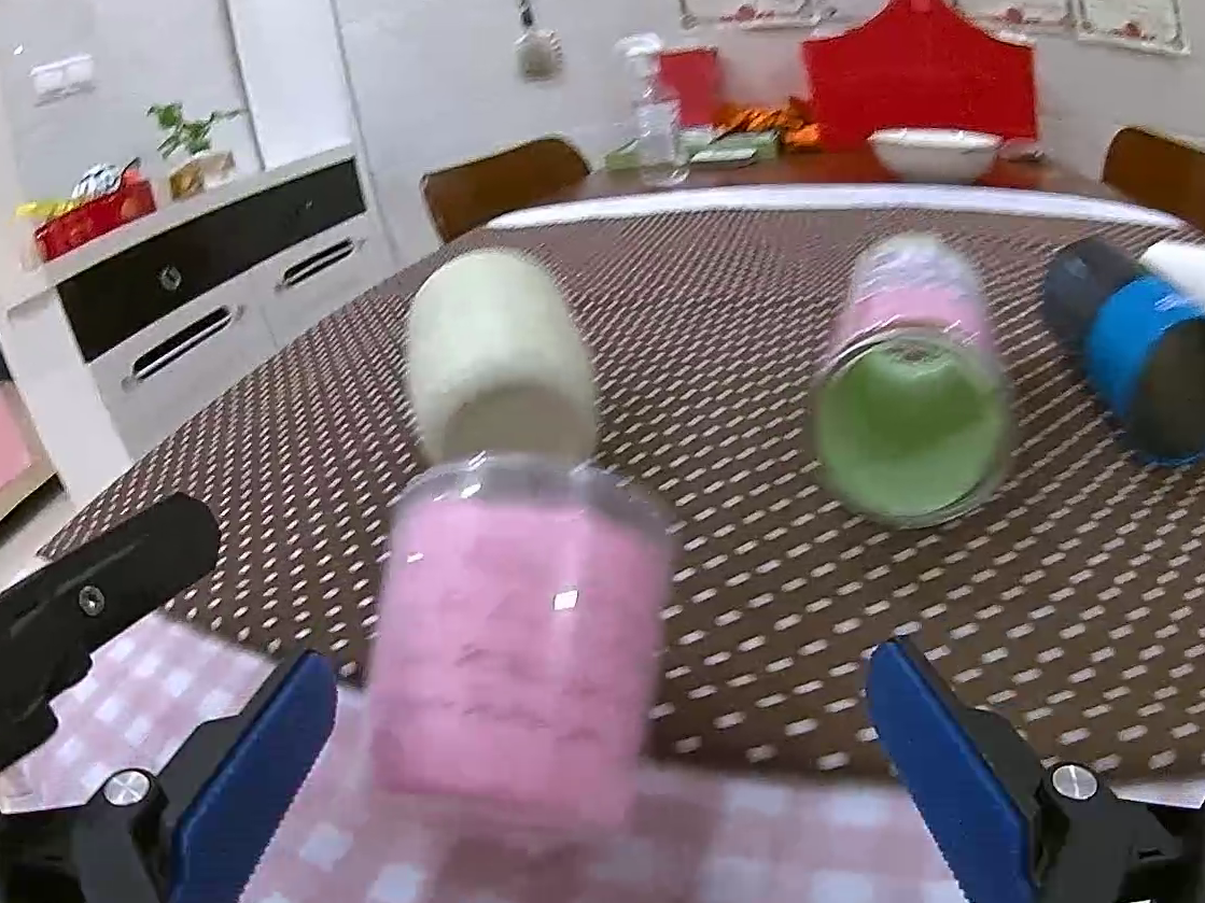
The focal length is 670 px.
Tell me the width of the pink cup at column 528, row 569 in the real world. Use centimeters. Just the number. 5.6
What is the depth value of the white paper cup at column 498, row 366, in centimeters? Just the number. 21.8
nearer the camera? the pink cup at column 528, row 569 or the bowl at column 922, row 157 pink cup
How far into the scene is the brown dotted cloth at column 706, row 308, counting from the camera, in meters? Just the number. 0.398
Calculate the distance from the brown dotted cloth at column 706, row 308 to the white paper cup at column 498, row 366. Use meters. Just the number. 0.215
